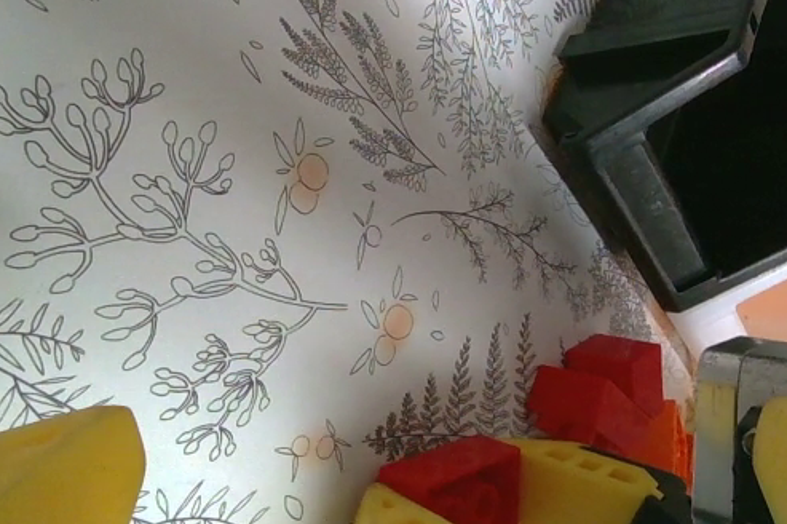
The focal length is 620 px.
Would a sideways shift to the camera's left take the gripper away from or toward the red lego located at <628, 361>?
away from
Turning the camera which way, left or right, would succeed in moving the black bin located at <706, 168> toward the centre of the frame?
right
